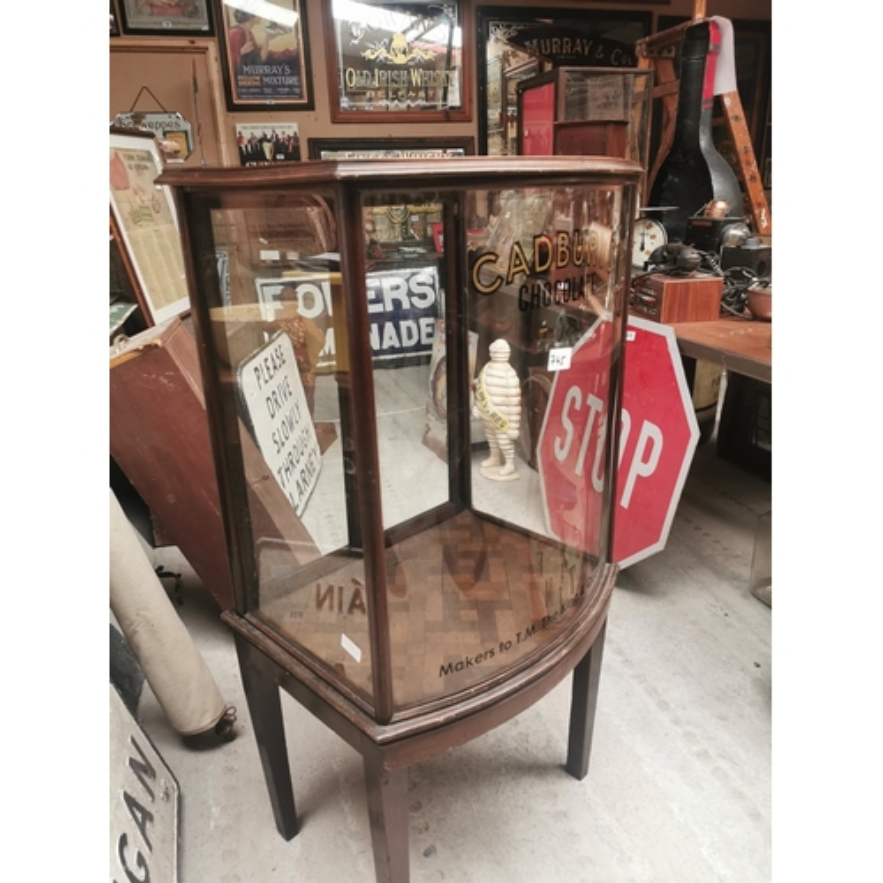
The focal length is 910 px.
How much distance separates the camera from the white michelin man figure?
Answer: Approx. 2.01 meters.
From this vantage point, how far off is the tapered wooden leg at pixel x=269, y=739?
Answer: Approx. 1.98 meters.
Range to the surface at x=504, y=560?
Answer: Approx. 2.07 meters.
